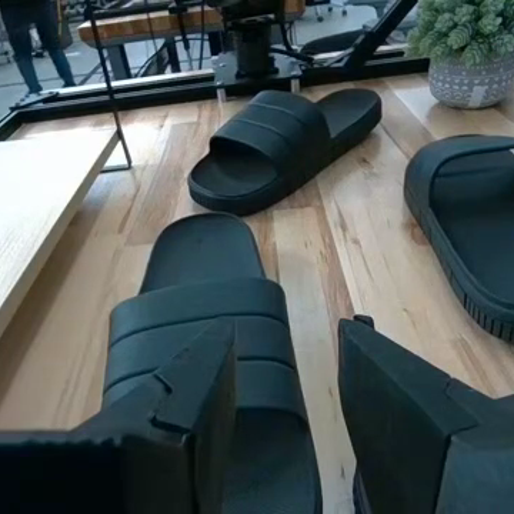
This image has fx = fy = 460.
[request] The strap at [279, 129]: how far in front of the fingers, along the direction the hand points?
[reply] 0.333 metres
